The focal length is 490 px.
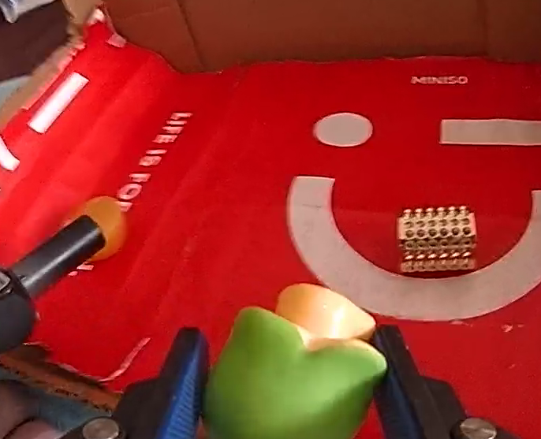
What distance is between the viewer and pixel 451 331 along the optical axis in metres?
0.171

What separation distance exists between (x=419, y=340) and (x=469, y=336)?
0.064ft

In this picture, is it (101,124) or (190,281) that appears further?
(101,124)

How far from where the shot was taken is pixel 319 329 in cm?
10.4

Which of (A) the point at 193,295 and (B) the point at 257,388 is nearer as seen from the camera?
(B) the point at 257,388

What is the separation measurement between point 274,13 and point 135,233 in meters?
0.177

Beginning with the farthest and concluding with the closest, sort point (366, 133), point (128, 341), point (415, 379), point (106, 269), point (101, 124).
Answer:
point (101, 124)
point (366, 133)
point (106, 269)
point (128, 341)
point (415, 379)

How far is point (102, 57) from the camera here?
0.345m

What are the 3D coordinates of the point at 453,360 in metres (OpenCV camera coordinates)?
(0.067, 0.052, 0.163)

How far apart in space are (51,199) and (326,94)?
185 mm

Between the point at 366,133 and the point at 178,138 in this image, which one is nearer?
the point at 366,133

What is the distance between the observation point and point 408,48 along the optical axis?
0.979ft

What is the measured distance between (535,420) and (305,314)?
9.9 centimetres

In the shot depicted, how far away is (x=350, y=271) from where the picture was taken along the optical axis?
0.202m

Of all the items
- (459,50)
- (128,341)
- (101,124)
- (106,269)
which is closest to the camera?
(128,341)

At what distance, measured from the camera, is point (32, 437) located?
16.1cm

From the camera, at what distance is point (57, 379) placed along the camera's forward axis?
6.23 inches

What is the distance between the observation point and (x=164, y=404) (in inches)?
3.39

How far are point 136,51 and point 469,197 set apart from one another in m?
0.278

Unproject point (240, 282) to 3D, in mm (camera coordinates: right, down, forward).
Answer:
(-13, 28, 213)

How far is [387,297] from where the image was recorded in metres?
0.189

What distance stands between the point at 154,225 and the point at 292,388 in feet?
0.572

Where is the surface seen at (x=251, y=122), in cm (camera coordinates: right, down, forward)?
(-1.2, -6.0, 29.5)
